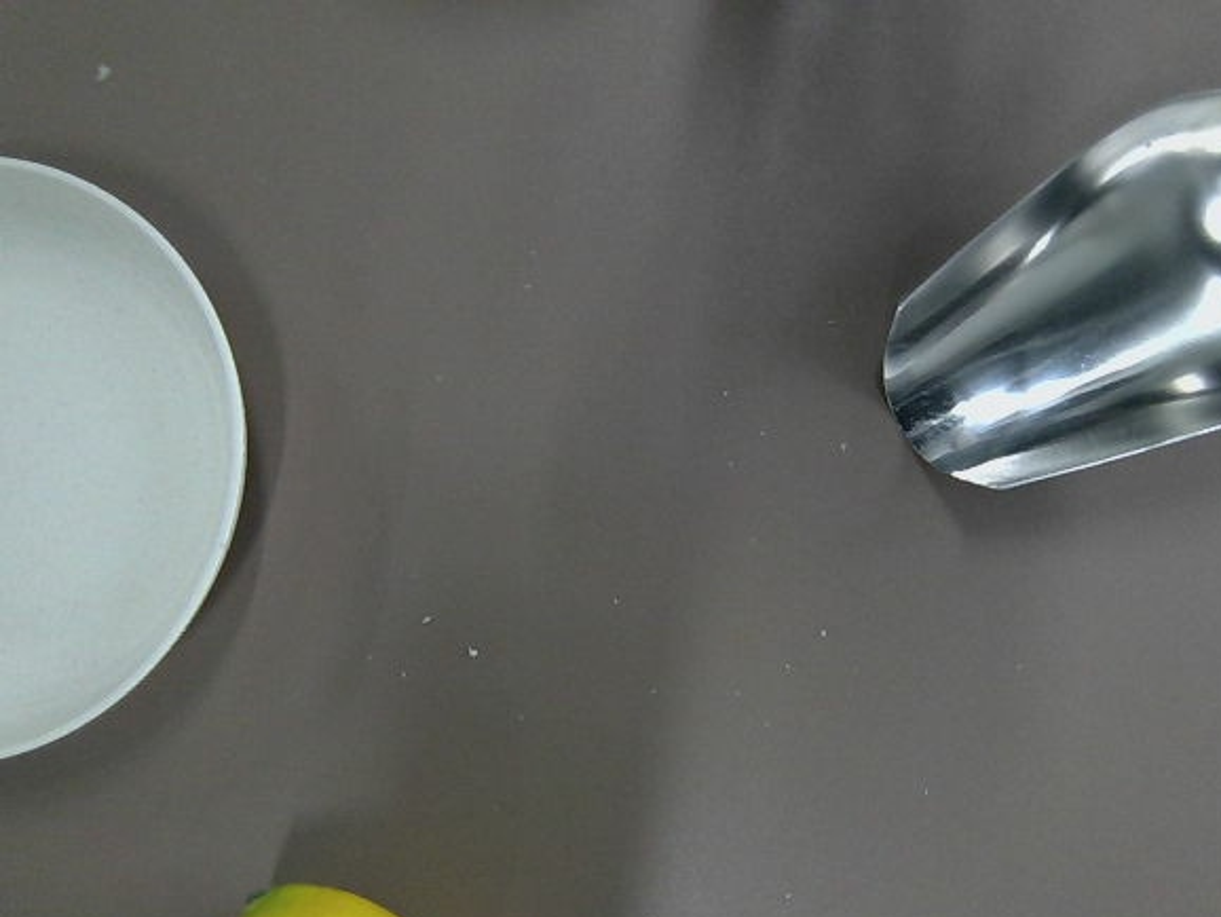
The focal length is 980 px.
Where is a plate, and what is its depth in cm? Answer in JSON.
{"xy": [85, 550], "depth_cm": 33.5}
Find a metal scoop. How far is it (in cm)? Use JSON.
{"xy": [1120, 286], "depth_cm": 30.5}
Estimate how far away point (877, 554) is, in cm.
32.9
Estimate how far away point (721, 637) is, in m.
0.329
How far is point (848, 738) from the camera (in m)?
0.326
